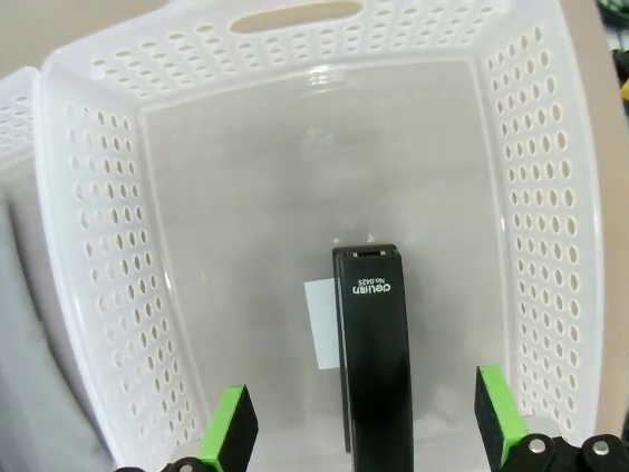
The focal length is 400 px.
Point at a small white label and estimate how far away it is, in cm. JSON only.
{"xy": [323, 324], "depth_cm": 21.4}
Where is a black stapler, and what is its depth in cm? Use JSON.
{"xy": [374, 374], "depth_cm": 17.1}
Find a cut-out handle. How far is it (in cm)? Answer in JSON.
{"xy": [296, 17], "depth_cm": 14.1}
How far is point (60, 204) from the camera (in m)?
0.135
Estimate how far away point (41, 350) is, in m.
0.205
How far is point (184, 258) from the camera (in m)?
0.208
